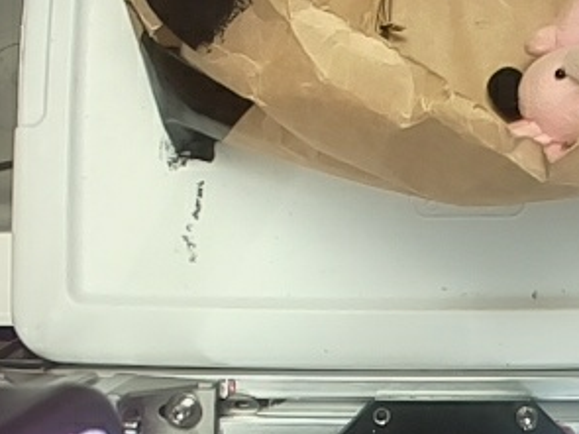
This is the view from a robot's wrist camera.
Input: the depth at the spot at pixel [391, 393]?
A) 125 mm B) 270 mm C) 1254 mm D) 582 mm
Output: B)
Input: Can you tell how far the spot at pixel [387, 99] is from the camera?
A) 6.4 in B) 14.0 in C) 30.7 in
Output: A)
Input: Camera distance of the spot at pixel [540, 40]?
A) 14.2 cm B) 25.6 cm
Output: B)
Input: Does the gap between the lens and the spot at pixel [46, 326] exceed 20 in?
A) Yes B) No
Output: B)
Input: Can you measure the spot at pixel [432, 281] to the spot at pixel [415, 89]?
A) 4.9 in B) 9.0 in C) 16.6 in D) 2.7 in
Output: A)
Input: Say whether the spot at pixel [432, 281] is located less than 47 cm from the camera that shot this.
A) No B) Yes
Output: B)
